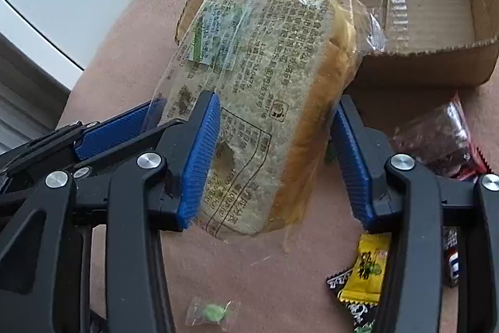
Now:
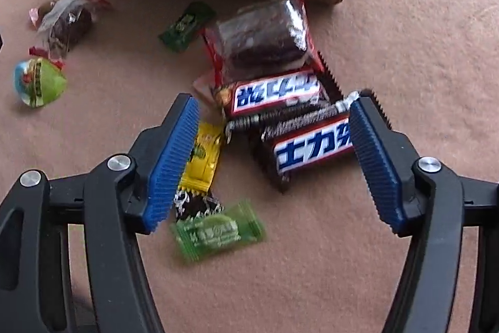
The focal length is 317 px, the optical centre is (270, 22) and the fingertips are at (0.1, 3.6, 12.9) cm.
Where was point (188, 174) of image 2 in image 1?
[365, 289]
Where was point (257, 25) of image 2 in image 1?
[423, 141]
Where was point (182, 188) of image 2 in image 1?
[360, 302]
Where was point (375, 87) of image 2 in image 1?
out of view
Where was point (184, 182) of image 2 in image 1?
[363, 297]
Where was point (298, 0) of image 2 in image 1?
[456, 108]
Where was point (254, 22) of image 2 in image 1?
[419, 139]
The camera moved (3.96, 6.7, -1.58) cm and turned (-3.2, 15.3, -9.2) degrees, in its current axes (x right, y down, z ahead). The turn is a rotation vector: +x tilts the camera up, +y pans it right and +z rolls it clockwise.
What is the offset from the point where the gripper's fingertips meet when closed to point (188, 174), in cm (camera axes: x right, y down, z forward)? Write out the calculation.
In image 1: (365, 289)
Lens distortion: too large to triangulate
Depth by eye ~ 15.9 cm
Right of the camera ~ -4.6 cm
Down from the camera ~ 8.6 cm
From the fingertips = (right, down, depth) - fingertips = (-4.6, 8.6, 15.9) - (0.1, 3.6, 12.9) = (-4.7, 5.0, 3.0) cm
Between the fingers? no
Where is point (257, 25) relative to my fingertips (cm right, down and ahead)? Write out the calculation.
In image 1: (423, 141)
Lens distortion: too large to triangulate
Depth by eye ~ 19.3 cm
Right of the camera = (x - centre x) * depth / focal length = (257 - 270) * 19.3 / 317 = -0.8 cm
Down from the camera = (y - centre y) * depth / focal length = (25 - 22) * 19.3 / 317 = 0.2 cm
From the fingertips = (right, down, depth) - fingertips = (-0.8, 0.2, 19.3) - (0.1, 3.6, 12.9) = (-0.9, -3.4, 6.4) cm
Between the fingers? no
